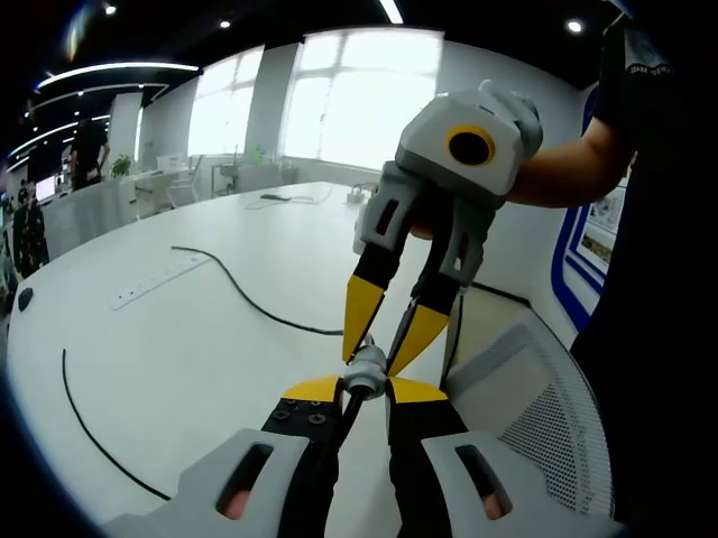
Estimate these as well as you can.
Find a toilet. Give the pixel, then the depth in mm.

No toilet in view, so I can't say.

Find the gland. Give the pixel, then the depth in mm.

column 364, row 376, 111 mm

